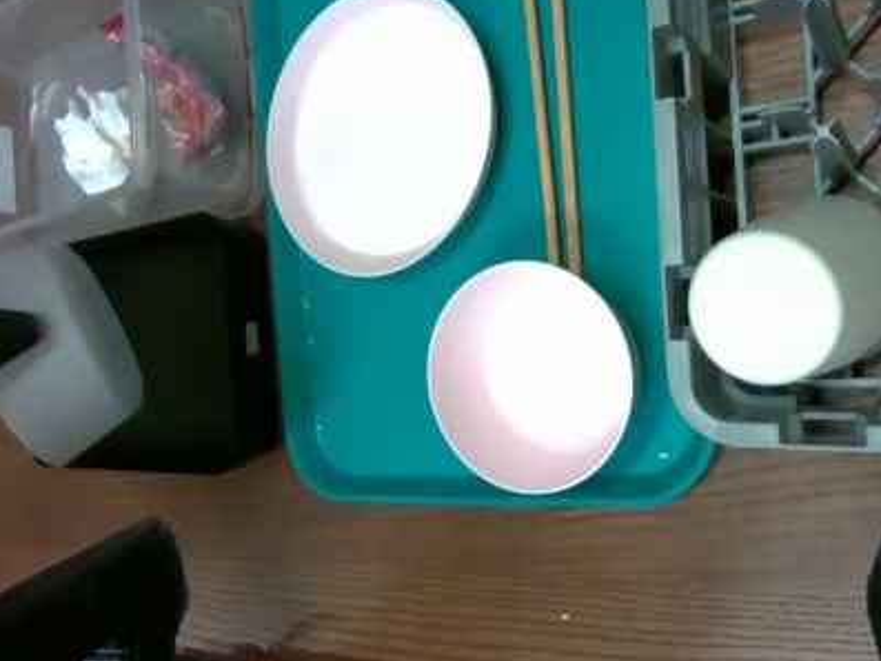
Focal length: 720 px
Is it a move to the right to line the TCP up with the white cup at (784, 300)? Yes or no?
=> yes
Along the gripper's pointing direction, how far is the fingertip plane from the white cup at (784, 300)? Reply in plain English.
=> The approach-axis offset between the TCP and the white cup at (784, 300) is 15.7 cm.
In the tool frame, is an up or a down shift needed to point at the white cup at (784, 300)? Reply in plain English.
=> In the gripper's own frame, pointing straight at the white cup at (784, 300) requires the gripper to move down.
